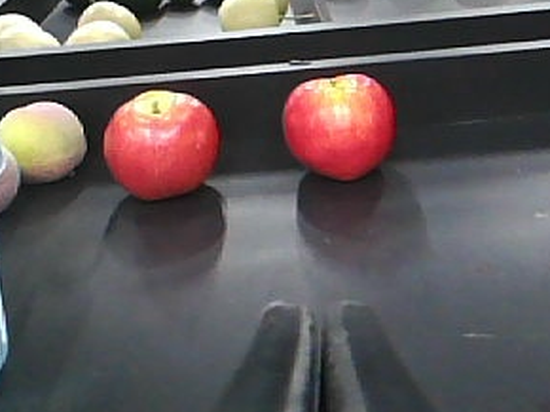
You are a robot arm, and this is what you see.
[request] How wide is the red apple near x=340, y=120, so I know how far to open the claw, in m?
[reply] 0.098
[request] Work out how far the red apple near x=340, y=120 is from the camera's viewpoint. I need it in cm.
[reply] 79.1
